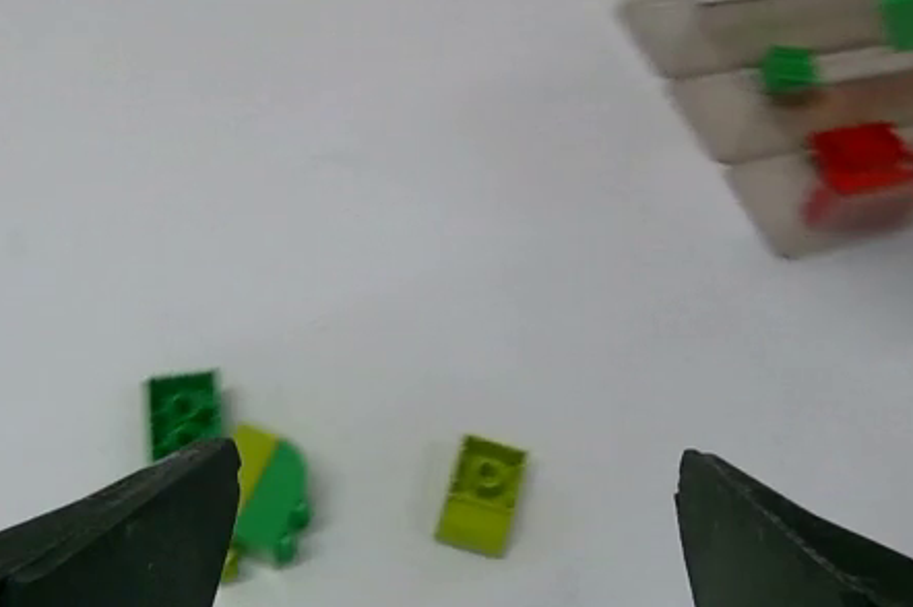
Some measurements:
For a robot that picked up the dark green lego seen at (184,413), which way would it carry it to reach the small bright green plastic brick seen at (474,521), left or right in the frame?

Right

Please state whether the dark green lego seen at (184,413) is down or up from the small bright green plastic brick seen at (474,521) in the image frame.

Up

